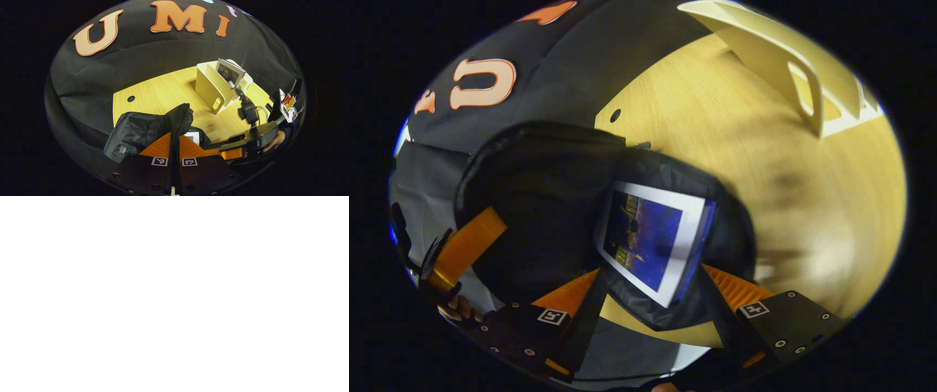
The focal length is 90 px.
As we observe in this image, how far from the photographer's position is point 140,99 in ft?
1.73

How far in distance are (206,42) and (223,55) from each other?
328mm

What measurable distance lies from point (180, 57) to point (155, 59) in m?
0.20

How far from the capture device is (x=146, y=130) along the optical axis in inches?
12.95

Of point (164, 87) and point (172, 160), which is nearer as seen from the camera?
point (172, 160)

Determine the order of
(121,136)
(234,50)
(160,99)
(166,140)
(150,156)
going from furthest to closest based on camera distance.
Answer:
(234,50), (160,99), (121,136), (166,140), (150,156)

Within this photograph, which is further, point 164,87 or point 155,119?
point 164,87

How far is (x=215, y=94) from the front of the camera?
365mm

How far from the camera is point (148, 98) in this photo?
526 mm

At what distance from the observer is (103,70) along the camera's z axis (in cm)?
38.8

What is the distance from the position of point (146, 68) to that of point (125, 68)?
0.15 m

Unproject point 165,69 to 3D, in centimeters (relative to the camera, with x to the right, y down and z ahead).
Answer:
(-6.0, -26.1, 63.3)

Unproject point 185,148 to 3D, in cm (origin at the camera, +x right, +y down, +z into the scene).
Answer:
(1.5, 6.8, 9.1)

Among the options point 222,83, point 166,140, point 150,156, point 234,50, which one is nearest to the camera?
point 150,156

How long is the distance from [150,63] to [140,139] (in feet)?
1.67

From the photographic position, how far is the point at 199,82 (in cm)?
46.0

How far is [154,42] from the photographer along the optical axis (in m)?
0.40

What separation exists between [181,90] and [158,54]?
305mm

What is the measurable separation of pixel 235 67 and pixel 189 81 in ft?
1.13

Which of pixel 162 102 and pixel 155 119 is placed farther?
pixel 162 102

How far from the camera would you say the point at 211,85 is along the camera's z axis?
36.4 centimetres

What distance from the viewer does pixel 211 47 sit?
56.3cm

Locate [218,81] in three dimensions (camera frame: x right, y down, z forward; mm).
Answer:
(243, -111, 420)
